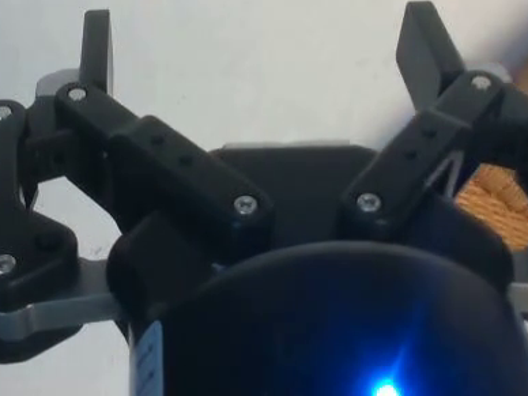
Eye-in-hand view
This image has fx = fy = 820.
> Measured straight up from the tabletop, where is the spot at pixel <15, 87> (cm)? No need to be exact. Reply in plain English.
It's 0 cm up.
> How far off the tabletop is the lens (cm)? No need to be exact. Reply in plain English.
The camera is at 42 cm.
